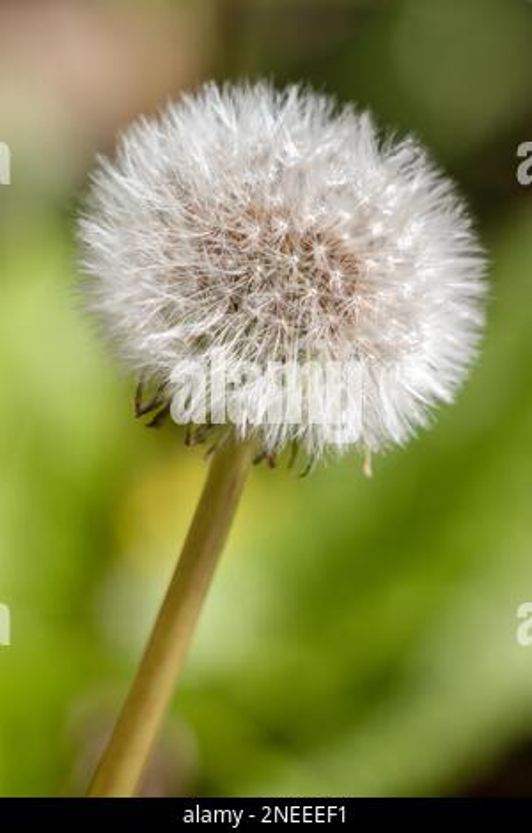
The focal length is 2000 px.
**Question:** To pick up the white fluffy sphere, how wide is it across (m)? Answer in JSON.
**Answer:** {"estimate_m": 0.046}

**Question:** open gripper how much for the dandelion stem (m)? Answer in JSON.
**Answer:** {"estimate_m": 0.004}

